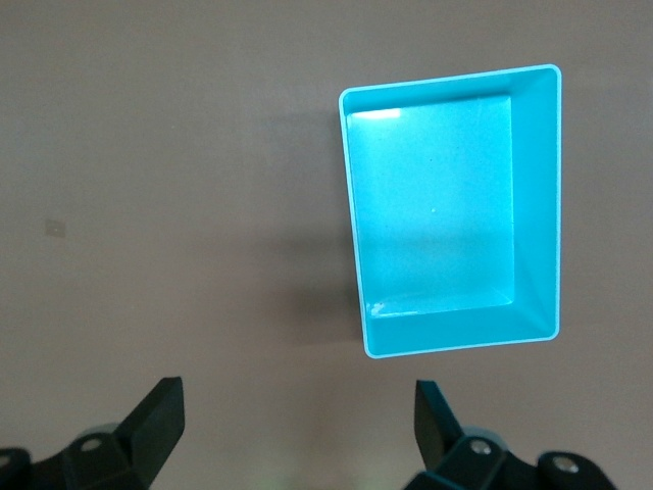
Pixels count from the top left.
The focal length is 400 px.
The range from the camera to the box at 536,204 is 49.1 cm.
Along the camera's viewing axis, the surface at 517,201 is 53.2 cm out.
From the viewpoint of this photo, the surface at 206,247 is 56.4 cm away.
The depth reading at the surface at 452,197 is 54.6 cm.
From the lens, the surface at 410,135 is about 52.9 cm away.
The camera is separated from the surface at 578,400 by 60.7 cm.
